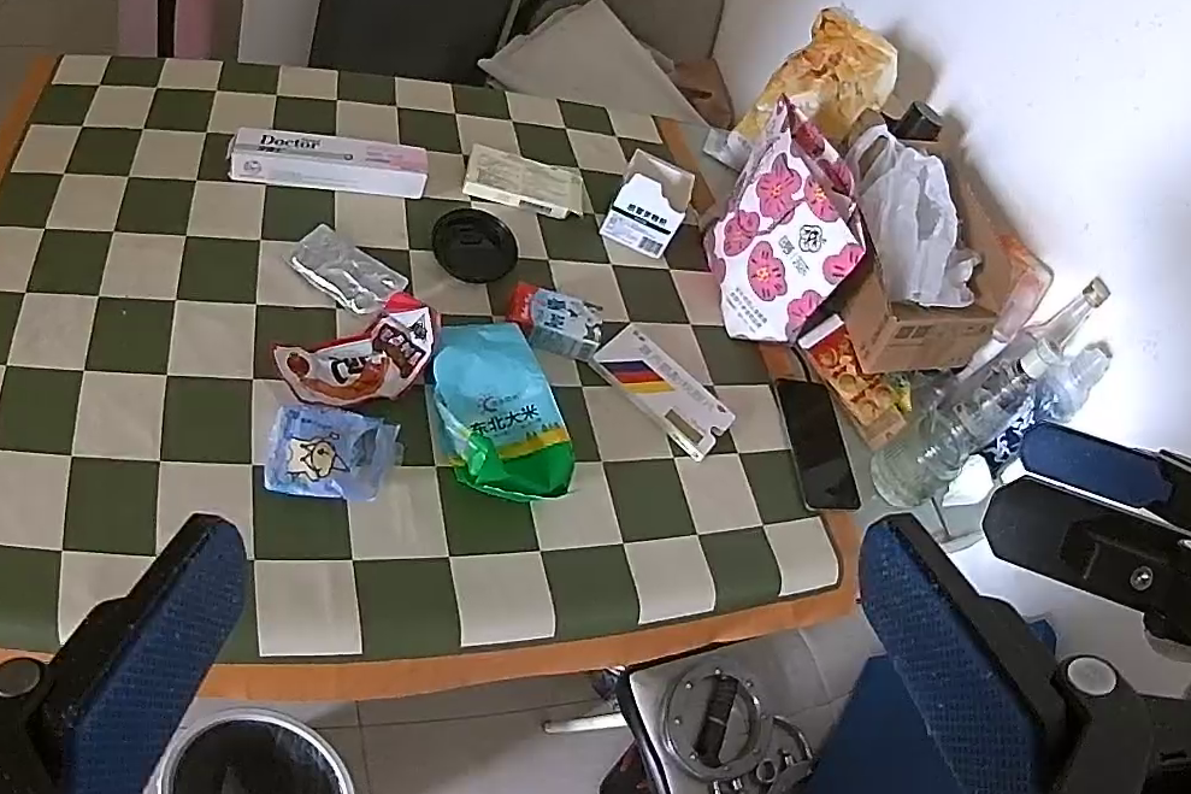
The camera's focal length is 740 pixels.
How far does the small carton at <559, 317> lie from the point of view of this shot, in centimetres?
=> 70.3
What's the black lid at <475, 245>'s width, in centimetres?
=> 9.6
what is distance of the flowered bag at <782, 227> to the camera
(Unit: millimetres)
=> 746
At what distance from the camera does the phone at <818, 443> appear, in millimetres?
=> 746
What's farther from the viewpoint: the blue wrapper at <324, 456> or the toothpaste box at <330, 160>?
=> toothpaste box
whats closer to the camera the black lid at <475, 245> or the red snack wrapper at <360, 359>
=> red snack wrapper
